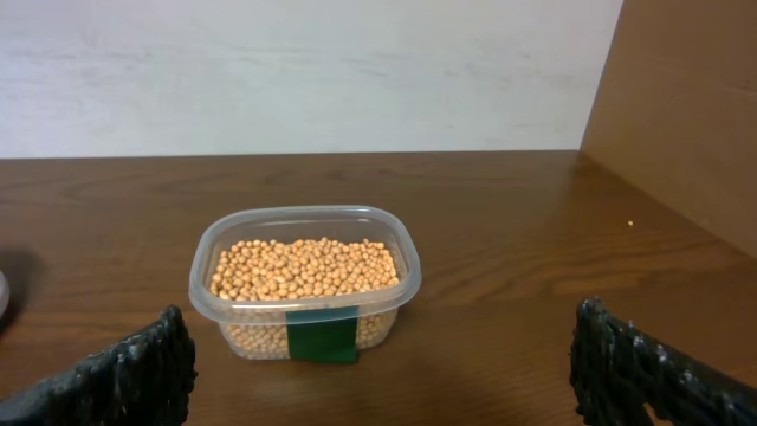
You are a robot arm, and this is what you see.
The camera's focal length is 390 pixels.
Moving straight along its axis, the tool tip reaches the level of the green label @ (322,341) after 129 mm.
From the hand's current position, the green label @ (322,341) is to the left.
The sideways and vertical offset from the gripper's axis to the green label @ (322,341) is 37 mm left and 118 mm down.
